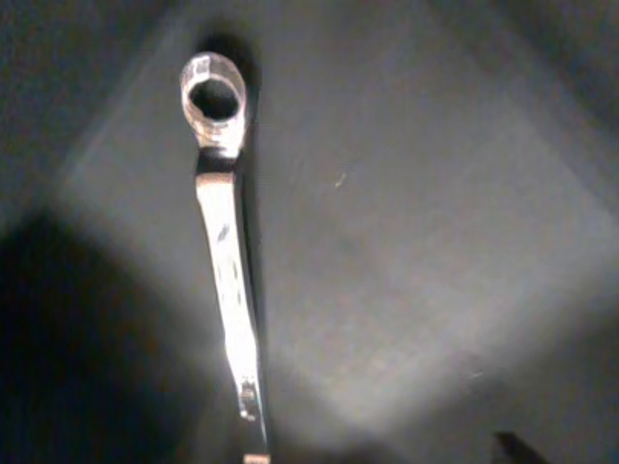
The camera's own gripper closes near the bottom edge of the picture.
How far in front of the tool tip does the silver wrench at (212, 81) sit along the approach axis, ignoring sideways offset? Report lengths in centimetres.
About 7.2 cm
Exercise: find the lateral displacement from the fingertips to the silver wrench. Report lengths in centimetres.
Left by 3.9 cm
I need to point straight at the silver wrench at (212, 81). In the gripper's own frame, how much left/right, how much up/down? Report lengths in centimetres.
Left by 3.9 cm; up by 6.3 cm
